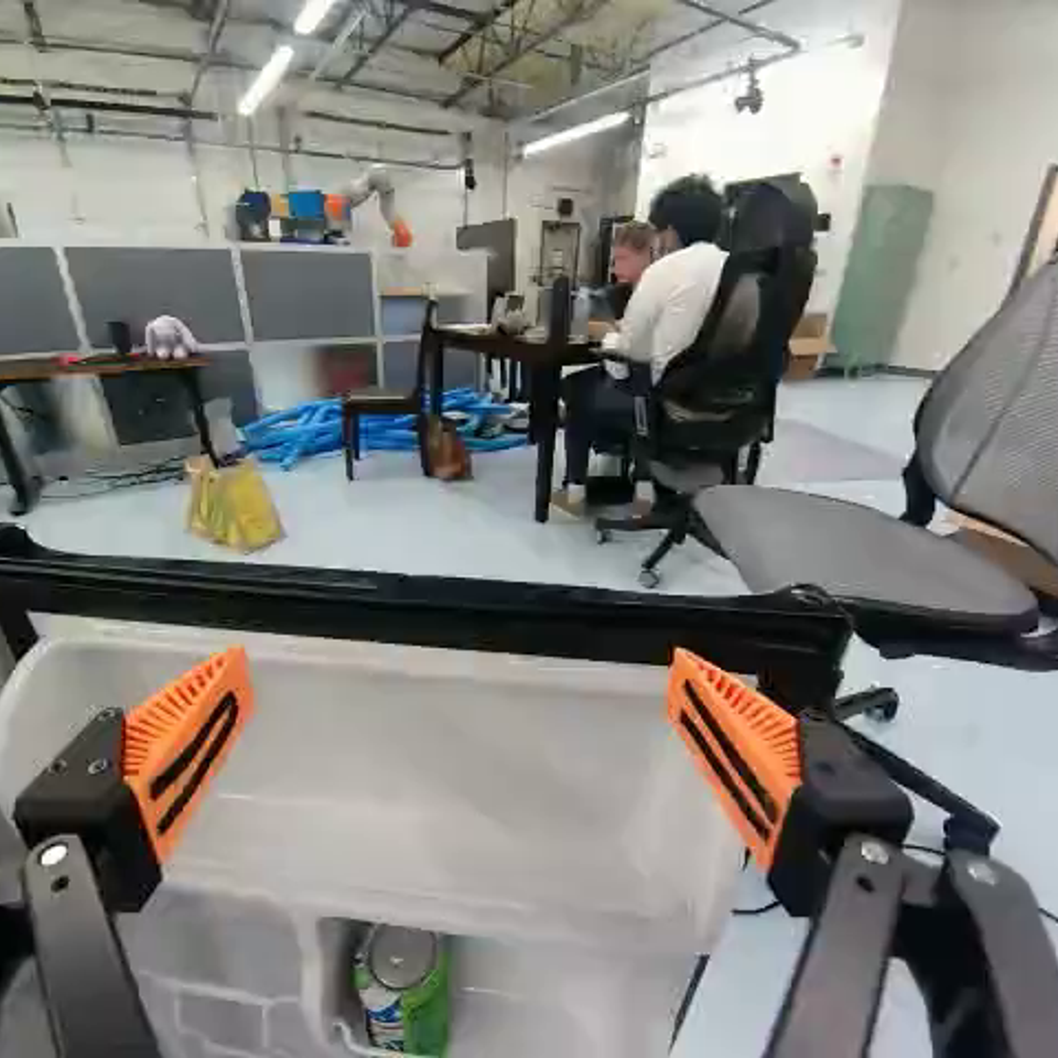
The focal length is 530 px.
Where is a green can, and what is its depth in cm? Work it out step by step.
Location: (402, 964)
Endpoints: (358, 991), (448, 991)
Span in pixels = 448 - 358 = 90 px
True span ≈ 5.8 cm
Depth = focal length · true span / span in pixels = 530 · 5.8 / 90 = 34.2 cm
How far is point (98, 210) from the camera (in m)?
6.182
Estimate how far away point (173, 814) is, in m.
0.131
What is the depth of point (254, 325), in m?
3.253
